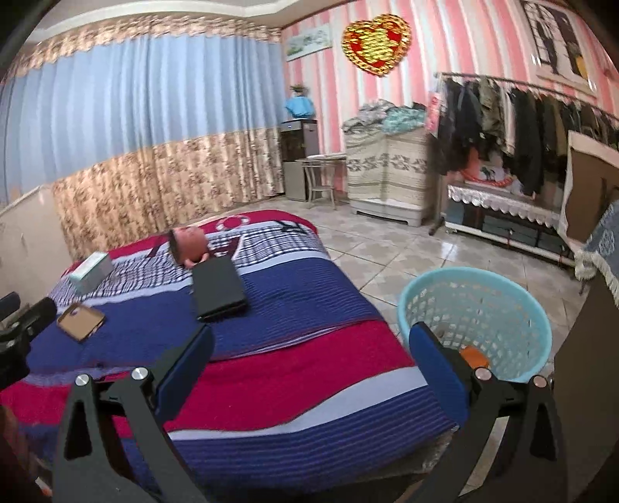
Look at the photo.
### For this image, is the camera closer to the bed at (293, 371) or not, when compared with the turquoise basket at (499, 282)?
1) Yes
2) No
1

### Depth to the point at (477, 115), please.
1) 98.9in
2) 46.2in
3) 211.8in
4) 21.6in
2

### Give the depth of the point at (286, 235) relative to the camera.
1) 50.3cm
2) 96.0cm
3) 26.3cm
1

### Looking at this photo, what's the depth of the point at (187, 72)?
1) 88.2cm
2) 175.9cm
2

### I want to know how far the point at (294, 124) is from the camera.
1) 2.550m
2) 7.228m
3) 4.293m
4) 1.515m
1

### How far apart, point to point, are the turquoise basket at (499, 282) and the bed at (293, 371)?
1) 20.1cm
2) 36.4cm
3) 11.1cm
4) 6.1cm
2

